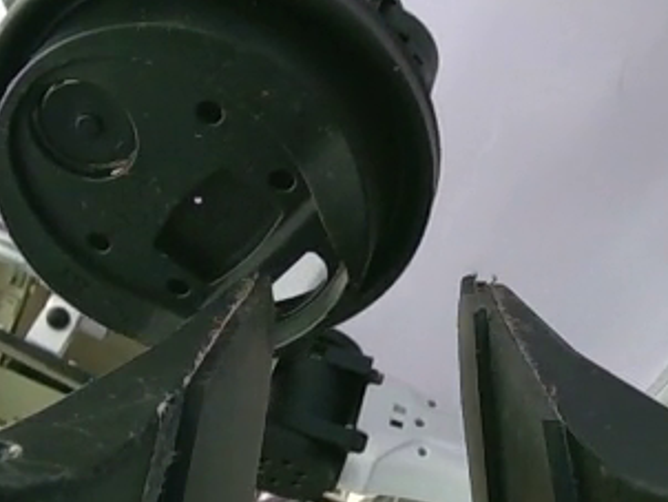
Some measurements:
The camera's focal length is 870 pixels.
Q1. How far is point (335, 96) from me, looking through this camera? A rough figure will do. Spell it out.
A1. fourteen centimetres

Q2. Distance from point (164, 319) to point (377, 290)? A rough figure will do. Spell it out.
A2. four centimetres

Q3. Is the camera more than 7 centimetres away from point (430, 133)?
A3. yes

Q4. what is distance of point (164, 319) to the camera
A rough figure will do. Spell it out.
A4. seventeen centimetres

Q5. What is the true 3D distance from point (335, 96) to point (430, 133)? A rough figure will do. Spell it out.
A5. two centimetres

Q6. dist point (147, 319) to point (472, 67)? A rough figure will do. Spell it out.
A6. sixty centimetres

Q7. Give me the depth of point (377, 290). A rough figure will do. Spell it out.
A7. sixteen centimetres

